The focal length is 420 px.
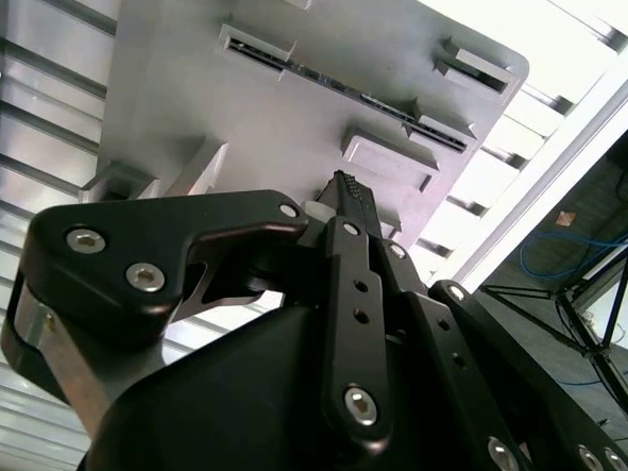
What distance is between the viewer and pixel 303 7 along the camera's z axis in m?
0.194

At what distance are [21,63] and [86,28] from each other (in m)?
0.051

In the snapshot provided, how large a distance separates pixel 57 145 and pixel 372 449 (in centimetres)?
29.3

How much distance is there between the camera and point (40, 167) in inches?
11.27

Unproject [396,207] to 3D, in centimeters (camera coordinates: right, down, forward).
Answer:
(5.4, -1.8, 27.6)

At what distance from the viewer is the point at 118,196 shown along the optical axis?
10.93 inches

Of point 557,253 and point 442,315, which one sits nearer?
point 442,315

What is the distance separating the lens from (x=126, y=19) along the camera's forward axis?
22.4 centimetres

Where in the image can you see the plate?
(284, 133)

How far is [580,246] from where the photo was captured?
1192mm

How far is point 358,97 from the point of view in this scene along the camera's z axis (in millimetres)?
227

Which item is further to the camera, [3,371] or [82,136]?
[3,371]

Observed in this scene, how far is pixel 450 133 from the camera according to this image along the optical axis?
0.224m

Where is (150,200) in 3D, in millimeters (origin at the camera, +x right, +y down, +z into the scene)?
(-37, -8, 94)

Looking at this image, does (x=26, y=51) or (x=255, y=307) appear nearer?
(x=26, y=51)

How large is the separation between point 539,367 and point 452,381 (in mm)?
40

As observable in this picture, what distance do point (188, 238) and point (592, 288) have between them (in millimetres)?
1366

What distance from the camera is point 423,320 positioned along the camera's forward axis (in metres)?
0.095
